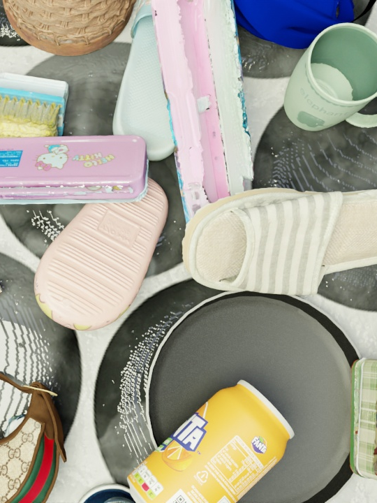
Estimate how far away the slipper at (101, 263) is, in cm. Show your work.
Edge pixels: (160, 186), (53, 320)
Real span across the line of sight ~ 17.1 cm
Apparent span = sqrt((160 - 53)**2 + (320 - 186)**2) = 171 px
Focal length ~ 640 px
Depth = focal length * real span / apparent span = 640 * 17.1 / 171 = 64.0 cm
